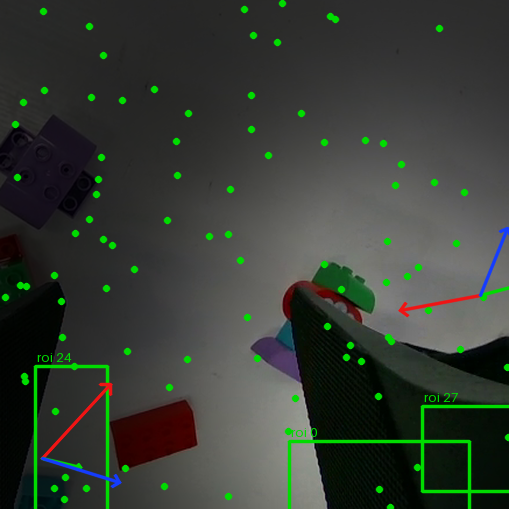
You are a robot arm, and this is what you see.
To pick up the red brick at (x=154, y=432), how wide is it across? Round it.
around 4 centimetres
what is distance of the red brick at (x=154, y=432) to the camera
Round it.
around 35 centimetres
